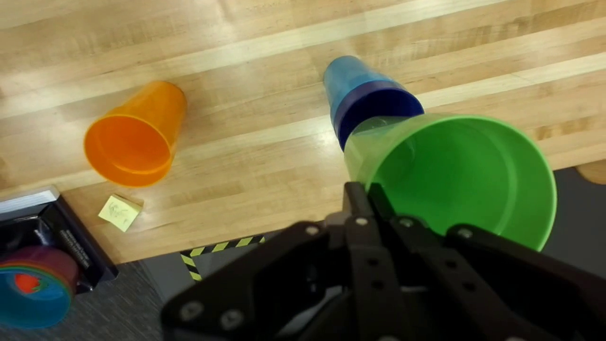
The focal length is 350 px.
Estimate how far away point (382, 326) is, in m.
0.071
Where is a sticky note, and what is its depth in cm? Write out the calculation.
Pixel: (120, 212)
Endpoints: (106, 202), (134, 220)
Size in the image = sqrt((134 - 106)**2 + (220 - 202)**2) = 33 px
True size ~ 5.1 cm
Distance from the camera = focal length * true size / size in the image = 350 * 5.1 / 33 = 54.1 cm
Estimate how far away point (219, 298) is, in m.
0.087
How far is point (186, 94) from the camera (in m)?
0.491
